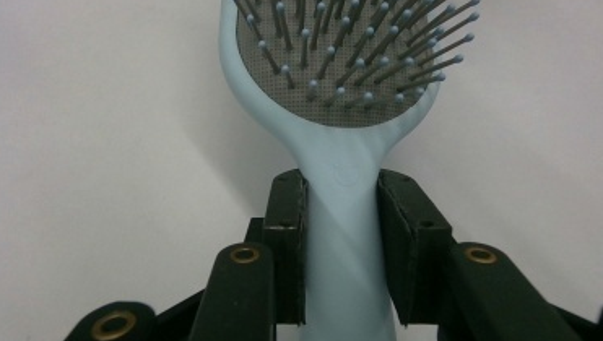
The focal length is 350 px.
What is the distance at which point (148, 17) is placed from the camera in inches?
7.12

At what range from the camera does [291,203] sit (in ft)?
0.24

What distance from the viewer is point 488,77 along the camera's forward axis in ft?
0.59

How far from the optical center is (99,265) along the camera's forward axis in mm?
125

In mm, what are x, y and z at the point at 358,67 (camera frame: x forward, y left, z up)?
(82, -13, 24)

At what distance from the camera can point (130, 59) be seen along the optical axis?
0.17m

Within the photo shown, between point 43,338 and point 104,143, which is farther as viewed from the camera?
point 104,143

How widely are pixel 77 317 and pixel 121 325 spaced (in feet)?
0.28

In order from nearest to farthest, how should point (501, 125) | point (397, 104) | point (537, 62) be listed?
point (397, 104) < point (501, 125) < point (537, 62)

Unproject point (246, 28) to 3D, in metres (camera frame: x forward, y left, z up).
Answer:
(0.089, 0.014, 0.036)

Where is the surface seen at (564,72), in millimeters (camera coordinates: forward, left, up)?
(187, -143, 53)

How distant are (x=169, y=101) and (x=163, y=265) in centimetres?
7.3

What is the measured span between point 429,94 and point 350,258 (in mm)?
47

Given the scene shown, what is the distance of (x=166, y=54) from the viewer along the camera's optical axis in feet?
0.56

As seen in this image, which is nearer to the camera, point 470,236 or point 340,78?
point 340,78

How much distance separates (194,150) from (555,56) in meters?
0.20

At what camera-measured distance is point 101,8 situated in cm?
18.1

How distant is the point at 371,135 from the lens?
3.42 inches

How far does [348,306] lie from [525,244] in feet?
0.34

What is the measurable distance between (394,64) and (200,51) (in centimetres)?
11.7

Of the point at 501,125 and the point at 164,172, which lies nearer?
the point at 164,172

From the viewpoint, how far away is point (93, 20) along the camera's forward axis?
177mm

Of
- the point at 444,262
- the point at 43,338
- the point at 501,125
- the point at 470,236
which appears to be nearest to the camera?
the point at 444,262
